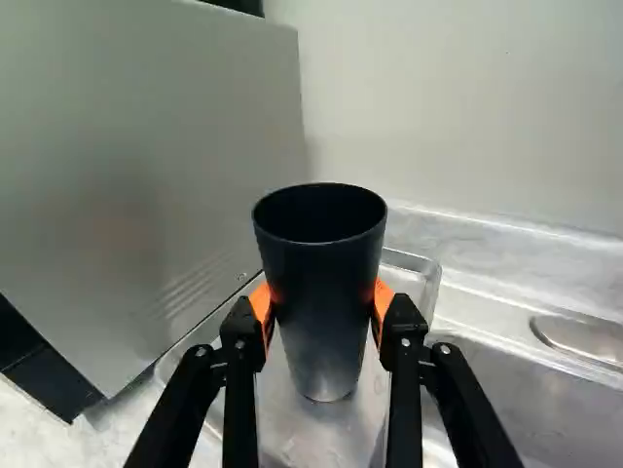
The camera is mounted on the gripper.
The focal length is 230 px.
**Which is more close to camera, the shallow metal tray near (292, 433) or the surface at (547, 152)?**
The shallow metal tray near (292, 433).

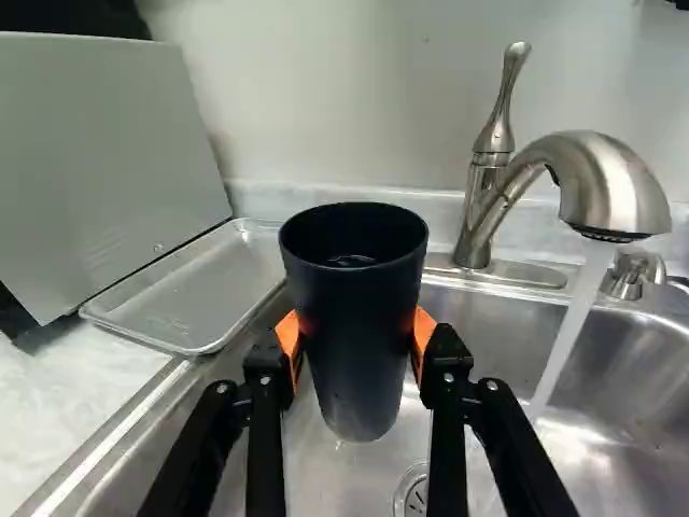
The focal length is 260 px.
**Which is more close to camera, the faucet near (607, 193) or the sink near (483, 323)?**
The faucet.

